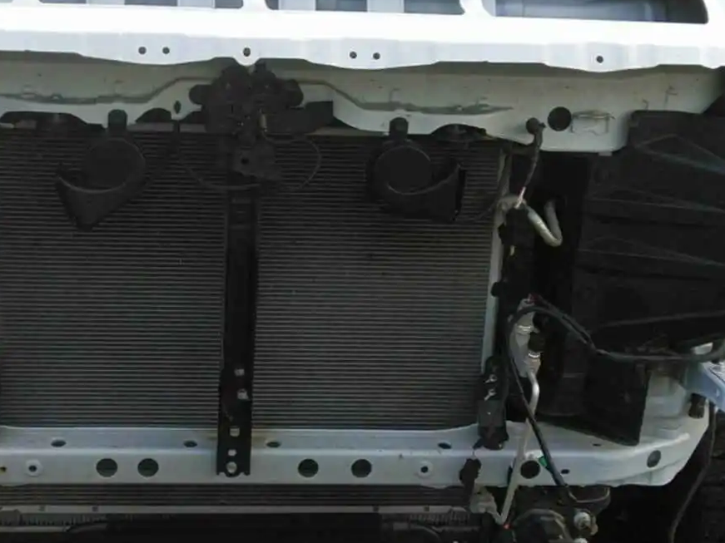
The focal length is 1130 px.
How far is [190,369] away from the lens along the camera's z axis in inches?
72.5

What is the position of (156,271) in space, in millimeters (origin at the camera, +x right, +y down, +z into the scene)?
(-331, 0, 1790)

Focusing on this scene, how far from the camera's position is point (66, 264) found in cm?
176

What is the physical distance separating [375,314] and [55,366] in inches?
20.9

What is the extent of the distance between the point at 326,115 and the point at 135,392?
0.57 metres

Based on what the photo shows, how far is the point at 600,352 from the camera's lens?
1.87m

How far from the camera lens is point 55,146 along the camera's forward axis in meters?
1.67

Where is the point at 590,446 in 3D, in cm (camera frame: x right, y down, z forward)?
(37, 29, 195)

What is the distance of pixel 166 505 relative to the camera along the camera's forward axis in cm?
191

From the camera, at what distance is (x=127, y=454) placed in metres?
1.77

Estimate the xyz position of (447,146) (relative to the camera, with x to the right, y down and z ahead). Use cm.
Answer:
(13, -20, 179)

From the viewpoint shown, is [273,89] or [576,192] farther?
[576,192]

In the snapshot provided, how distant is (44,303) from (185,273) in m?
0.23

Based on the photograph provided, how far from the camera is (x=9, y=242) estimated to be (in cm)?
173

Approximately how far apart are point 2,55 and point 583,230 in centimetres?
95

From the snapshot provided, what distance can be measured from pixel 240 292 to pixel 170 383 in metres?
0.23

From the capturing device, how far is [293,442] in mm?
1870

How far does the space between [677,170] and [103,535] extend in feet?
3.66

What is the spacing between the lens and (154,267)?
179cm

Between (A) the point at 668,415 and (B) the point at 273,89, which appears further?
(A) the point at 668,415
